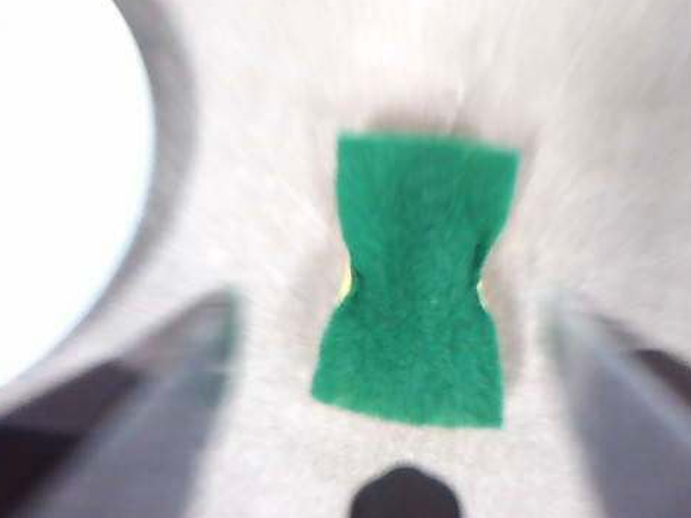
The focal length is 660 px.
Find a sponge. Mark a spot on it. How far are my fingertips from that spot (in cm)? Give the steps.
Where the fingertips would meet: pixel (393, 297), depth ≈ 13.4 cm
Sponge: pixel (410, 354), depth ≈ 23.7 cm
Ahead = object depth - fingertip depth = 23.7 - 13.4 = 10.3 cm
Right of the fingertips ≈ 0.6 cm
Down from the fingertips ≈ 4.0 cm
Distance = sqrt(ahead^2 + right^2 + down^2) = sqrt(10.3^2 + 0.6^2 + 4.0^2) = 11.1 cm
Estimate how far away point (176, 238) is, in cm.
26.6
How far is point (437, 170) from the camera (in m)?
0.248
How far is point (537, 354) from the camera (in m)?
0.257
